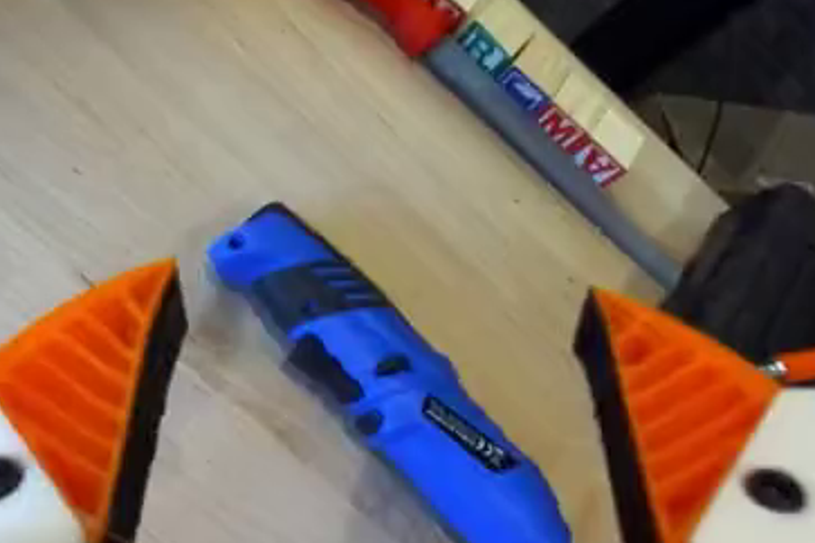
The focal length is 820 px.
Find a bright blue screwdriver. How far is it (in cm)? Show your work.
Location: (394, 400)
Edge pixels: (364, 441), (450, 362)
Apparent size = sqrt((450 - 364)^2 + (441 - 362)^2) = 117 px
Real size ≈ 5.1 cm
Distance = focal length * real size / apparent size = 820 * 5.1 / 117 = 35.7 cm
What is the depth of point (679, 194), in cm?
52.0
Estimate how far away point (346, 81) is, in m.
0.436
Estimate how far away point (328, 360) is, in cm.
34.4
